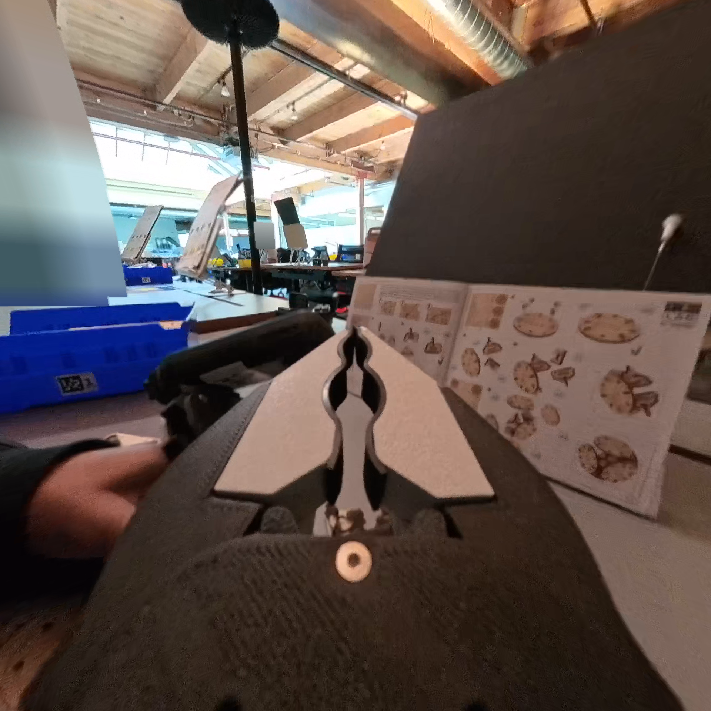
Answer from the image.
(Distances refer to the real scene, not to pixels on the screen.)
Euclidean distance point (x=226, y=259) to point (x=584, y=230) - 4.990 metres
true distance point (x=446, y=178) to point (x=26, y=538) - 0.513 metres
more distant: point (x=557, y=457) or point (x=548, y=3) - point (x=548, y=3)
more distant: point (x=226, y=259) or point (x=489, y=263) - point (x=226, y=259)
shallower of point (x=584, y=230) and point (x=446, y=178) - point (x=584, y=230)
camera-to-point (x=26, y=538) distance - 0.152 metres
